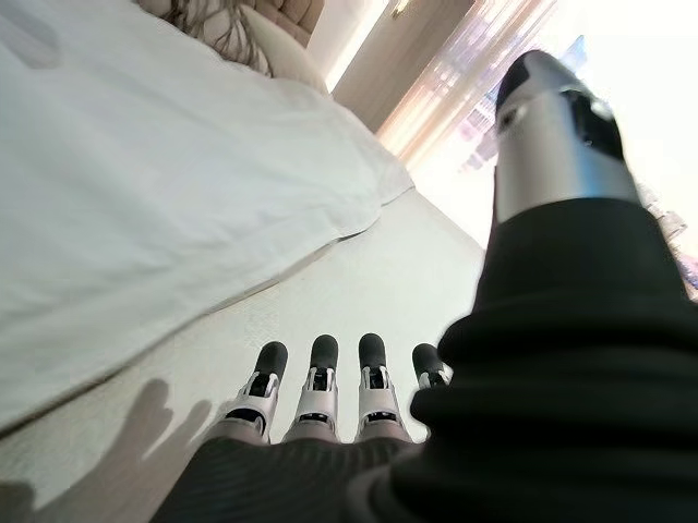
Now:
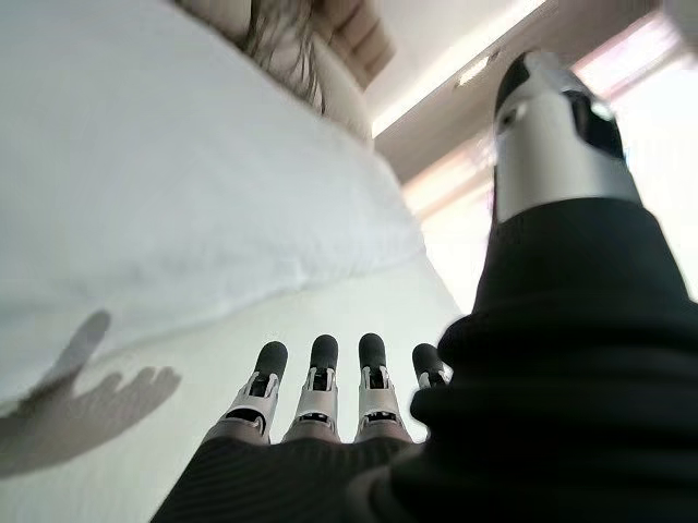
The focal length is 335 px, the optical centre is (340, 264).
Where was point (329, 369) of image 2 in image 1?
on the gripper
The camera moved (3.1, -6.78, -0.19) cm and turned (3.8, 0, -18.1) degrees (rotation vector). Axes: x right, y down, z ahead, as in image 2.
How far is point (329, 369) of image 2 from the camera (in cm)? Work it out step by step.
In image 1: it moves with the camera, so can't triangulate
Depth ~ 11.5 cm
